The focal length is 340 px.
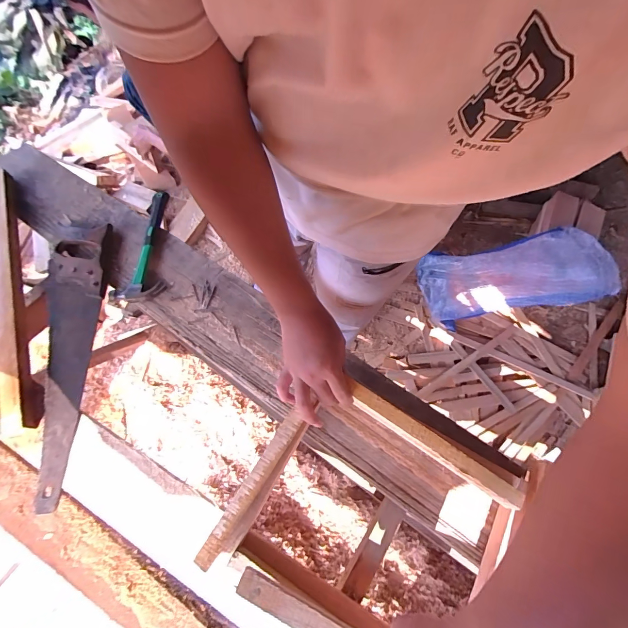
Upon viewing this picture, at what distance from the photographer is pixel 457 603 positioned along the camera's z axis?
0.735m

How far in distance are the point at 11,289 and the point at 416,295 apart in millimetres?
1211

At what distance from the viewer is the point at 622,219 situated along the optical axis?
1.502 meters

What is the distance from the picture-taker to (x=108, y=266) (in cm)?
66.0

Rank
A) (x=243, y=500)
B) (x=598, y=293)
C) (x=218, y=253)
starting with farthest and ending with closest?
(x=218, y=253)
(x=598, y=293)
(x=243, y=500)

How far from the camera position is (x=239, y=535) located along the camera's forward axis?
450 mm

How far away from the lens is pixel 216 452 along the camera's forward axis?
0.971 meters

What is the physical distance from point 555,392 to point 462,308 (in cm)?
42.2

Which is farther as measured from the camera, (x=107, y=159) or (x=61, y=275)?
(x=107, y=159)

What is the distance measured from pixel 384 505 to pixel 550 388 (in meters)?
0.954

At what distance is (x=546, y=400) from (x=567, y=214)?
68.5cm

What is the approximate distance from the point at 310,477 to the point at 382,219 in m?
0.697

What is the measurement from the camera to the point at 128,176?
1.549m

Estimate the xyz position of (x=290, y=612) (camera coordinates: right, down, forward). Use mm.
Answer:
(-24, 317, 363)

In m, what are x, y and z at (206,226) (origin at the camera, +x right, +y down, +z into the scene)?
(-0.457, -0.372, 1.458)

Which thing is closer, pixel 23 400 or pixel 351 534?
pixel 23 400

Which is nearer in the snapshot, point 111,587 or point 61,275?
point 111,587

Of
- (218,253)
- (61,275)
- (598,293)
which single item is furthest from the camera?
(218,253)

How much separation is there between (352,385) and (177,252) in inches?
17.44

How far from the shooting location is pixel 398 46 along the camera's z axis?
0.211m

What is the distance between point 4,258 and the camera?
649 mm

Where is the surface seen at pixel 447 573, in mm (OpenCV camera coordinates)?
(306, 596, 784)

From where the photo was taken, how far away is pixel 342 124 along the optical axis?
297mm
